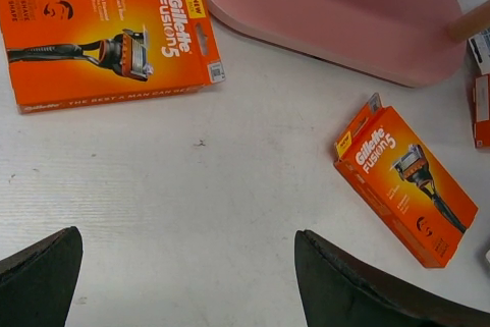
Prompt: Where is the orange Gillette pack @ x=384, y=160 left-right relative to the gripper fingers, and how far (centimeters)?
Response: Right: 20.7 cm

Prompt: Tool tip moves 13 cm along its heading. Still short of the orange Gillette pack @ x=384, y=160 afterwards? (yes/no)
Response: Yes

